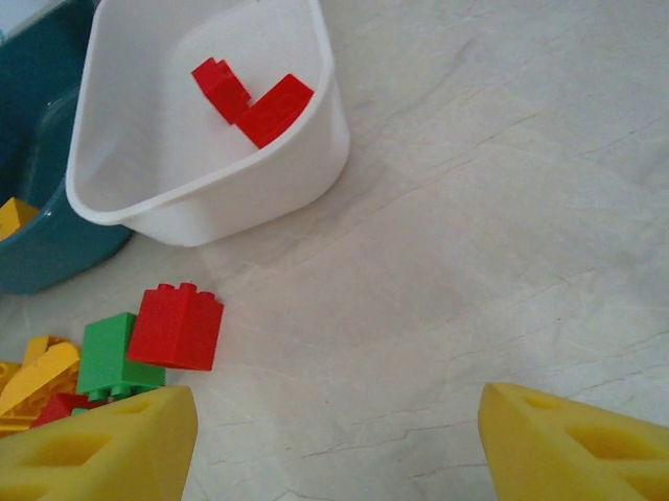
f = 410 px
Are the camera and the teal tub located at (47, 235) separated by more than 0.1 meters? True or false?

true

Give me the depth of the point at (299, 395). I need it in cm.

Around 20.1 centimeters.

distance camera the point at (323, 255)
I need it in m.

0.226 meters.

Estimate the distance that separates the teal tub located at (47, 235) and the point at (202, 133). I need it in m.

Around 0.123 meters, point to point.

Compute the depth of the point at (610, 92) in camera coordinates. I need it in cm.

I'd estimate 19.9 centimeters.

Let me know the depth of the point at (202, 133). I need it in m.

That's 0.302 meters.

